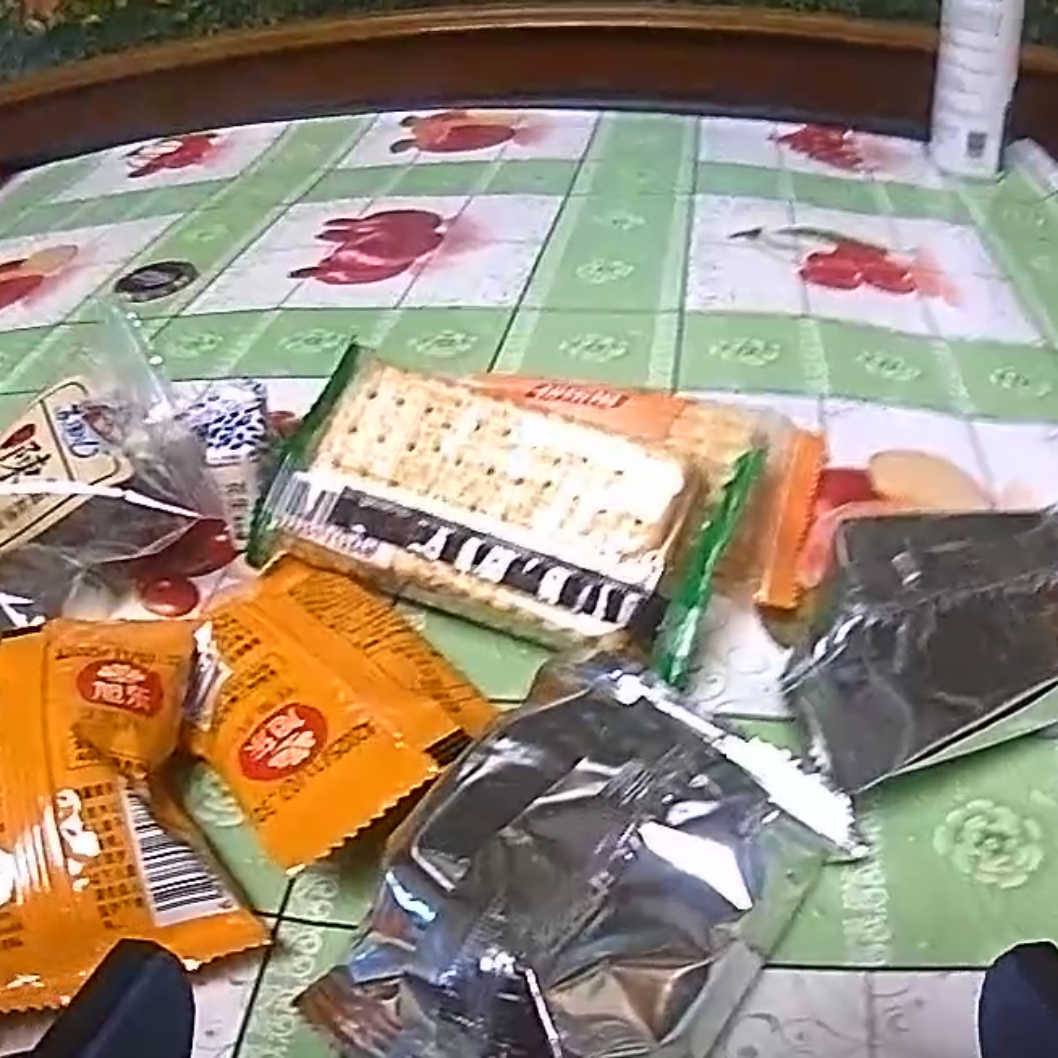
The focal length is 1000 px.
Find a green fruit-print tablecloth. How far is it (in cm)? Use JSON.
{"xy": [964, 850], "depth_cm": 18.2}
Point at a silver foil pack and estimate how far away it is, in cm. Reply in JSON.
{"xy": [576, 898], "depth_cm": 14.8}
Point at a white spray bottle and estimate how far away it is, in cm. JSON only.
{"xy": [976, 41], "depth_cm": 43.1}
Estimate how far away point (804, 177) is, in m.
0.470
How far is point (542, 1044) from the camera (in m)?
0.133
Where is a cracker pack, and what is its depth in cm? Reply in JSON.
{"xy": [512, 502], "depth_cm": 21.0}
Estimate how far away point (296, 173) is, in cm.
49.5
